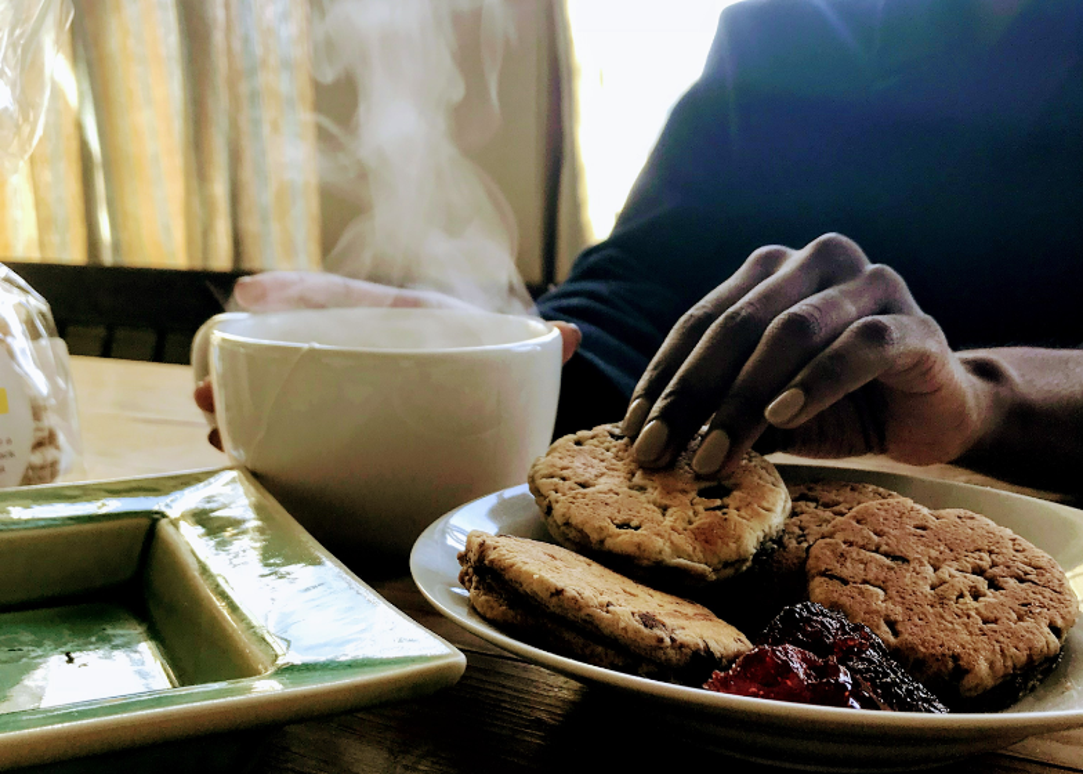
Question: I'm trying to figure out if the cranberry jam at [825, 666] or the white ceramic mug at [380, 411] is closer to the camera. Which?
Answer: the cranberry jam

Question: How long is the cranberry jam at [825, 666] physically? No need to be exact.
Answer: approx. 2 inches

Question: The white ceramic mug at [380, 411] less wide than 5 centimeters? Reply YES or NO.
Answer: NO

